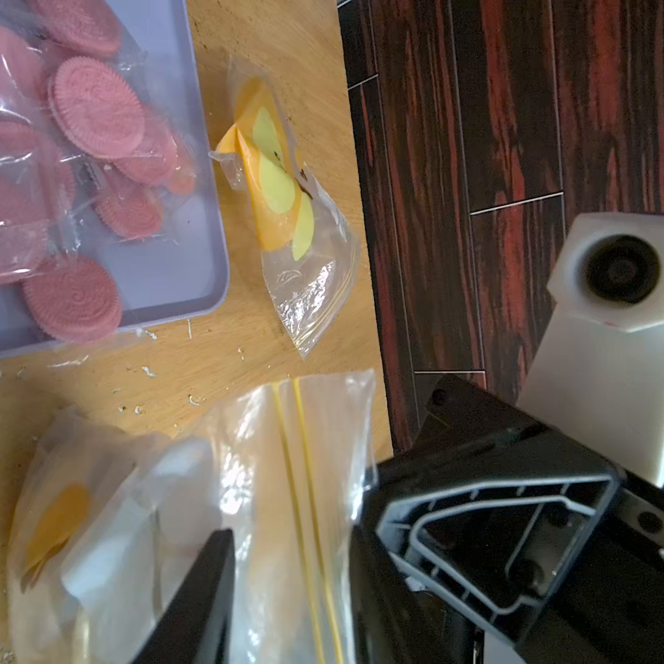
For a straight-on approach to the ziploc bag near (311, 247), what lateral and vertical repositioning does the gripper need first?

Translate 0.9 in right and 0.3 in up.

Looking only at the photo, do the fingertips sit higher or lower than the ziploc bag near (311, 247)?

The fingertips are lower in the photo.

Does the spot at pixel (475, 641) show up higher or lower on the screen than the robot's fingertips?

In the photo, the spot at pixel (475, 641) appears lower than the robot's fingertips.

